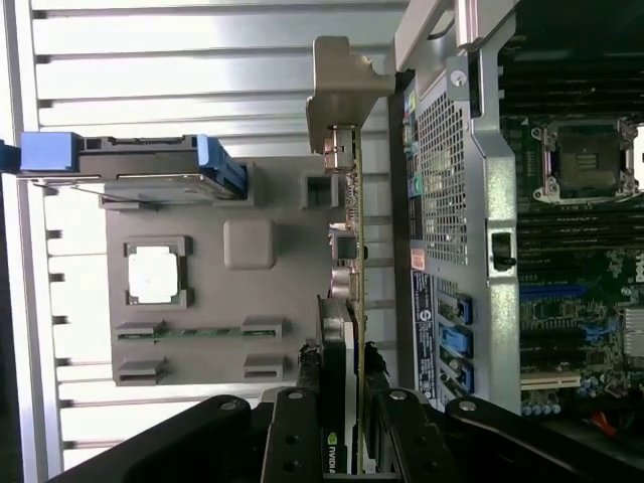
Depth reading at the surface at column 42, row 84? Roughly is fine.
36cm
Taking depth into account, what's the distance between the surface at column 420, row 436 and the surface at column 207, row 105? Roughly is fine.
35cm
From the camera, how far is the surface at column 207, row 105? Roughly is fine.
37cm
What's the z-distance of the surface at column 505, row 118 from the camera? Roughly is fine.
35cm
